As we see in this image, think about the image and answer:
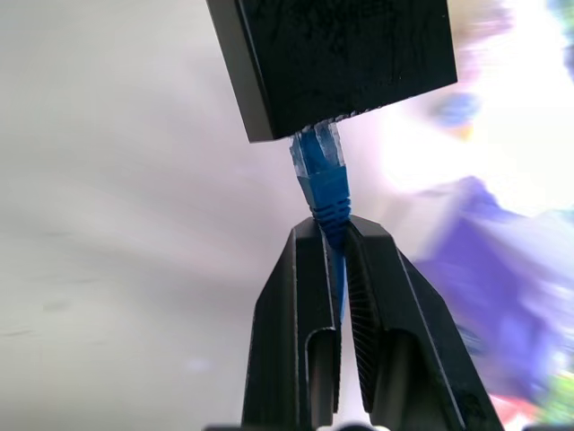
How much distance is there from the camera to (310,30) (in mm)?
67

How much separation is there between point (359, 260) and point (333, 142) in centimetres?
2.9

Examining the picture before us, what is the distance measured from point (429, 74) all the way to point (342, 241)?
44 mm

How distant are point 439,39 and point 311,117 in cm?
3.7

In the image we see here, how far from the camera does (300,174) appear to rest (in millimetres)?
86

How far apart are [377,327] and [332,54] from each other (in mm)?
52

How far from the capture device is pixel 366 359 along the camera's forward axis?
67 millimetres

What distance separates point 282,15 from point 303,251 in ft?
0.15

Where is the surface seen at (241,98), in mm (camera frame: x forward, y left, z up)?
(78, 9, 26)

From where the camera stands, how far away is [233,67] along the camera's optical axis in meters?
0.08

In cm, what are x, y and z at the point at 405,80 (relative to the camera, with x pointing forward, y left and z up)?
(7.8, -2.7, 3.0)

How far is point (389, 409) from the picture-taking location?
0.07 m

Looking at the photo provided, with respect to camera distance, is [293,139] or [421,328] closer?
[421,328]

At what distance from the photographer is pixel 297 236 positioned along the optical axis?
0.277 feet

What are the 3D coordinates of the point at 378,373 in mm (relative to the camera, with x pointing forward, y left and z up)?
(65, -18, -29)

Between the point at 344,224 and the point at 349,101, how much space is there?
30 mm

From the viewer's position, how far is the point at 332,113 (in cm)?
7.3

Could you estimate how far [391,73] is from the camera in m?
0.07

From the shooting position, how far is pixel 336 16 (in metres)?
0.07
